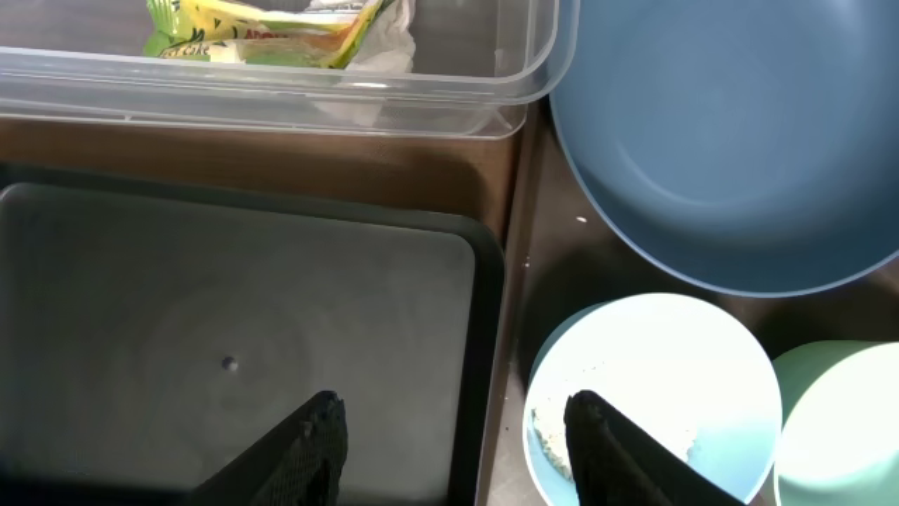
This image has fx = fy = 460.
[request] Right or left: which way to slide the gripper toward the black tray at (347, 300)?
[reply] left
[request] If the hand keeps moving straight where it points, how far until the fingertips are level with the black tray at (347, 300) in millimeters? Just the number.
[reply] 135
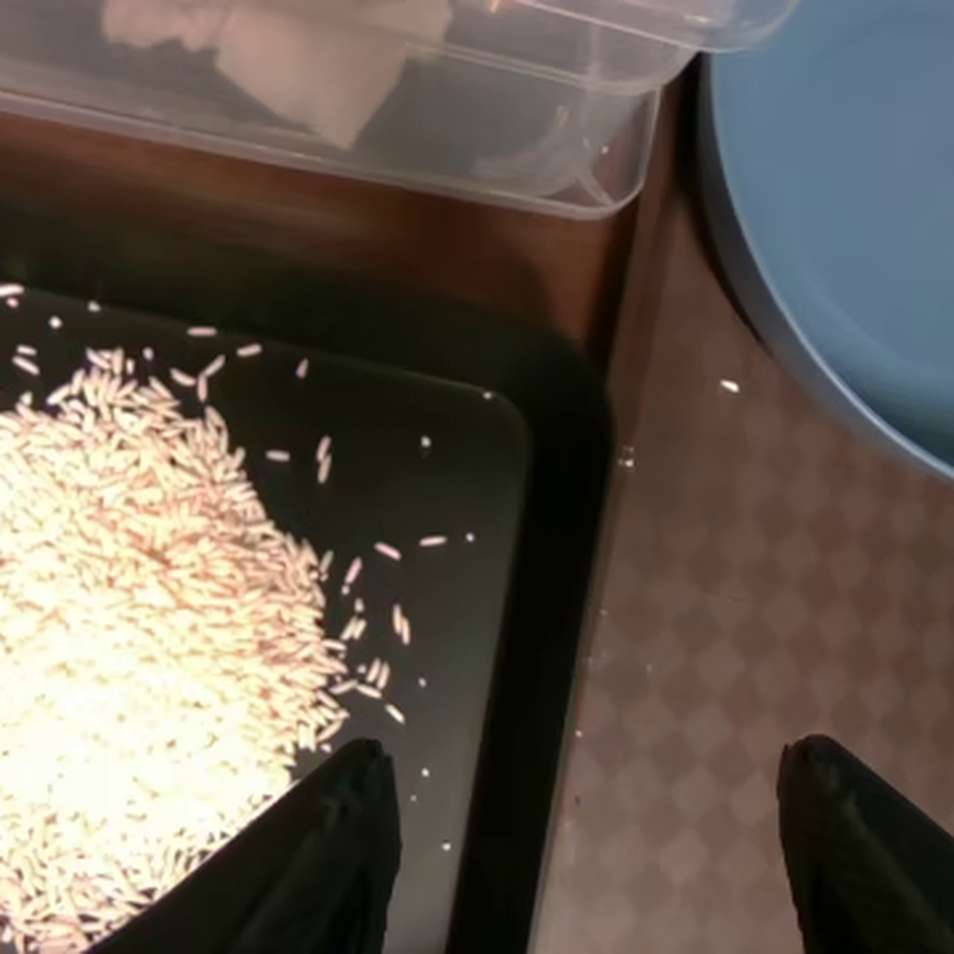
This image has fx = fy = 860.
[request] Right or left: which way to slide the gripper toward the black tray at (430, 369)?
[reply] left
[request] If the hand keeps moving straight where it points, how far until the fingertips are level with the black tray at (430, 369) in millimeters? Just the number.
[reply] 139
